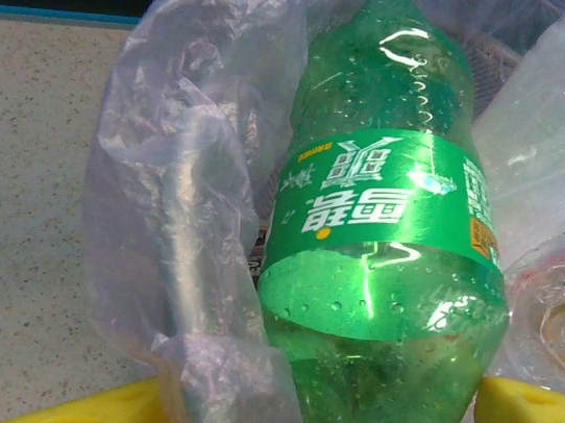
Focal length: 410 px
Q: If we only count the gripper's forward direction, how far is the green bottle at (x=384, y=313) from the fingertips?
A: 8 mm
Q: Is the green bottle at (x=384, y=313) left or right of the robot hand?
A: right
